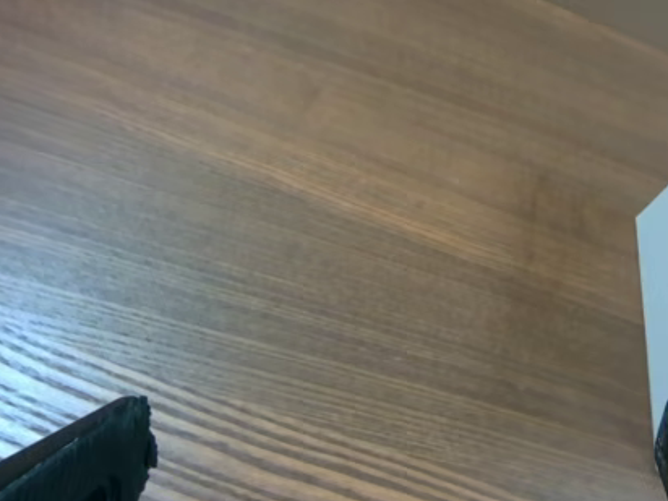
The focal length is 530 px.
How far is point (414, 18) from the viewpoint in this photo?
44.9 centimetres

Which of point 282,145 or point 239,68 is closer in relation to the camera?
point 282,145

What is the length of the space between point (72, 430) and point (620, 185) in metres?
0.391

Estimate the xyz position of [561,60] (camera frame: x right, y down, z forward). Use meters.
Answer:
(0.213, -0.178, 0.463)

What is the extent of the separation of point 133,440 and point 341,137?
0.881 feet

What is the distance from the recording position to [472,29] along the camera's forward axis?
1.514 feet

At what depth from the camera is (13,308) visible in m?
0.238

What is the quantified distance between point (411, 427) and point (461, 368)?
0.041 m

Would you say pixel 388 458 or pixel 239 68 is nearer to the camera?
pixel 388 458

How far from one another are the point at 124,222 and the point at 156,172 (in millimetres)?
36

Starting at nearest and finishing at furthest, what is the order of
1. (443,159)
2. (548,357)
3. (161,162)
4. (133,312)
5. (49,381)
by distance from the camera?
(49,381), (133,312), (548,357), (161,162), (443,159)

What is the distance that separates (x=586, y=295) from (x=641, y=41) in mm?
389

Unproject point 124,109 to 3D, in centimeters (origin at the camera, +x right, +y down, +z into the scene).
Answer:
(-11.8, -8.1, 31.7)

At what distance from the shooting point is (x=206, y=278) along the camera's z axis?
26.3cm

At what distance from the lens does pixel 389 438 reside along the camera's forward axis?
232 millimetres

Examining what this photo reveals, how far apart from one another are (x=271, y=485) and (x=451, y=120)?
10.63 inches

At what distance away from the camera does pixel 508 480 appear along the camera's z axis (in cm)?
23.0

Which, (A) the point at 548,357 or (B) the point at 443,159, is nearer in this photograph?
(A) the point at 548,357

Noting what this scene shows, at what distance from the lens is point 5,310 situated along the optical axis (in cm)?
23.7

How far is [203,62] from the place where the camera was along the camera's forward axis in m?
0.355

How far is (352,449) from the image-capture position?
22.7 centimetres

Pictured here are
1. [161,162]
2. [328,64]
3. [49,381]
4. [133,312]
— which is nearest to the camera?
[49,381]

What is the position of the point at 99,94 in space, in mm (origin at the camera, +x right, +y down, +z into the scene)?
(-132, -89, 320)
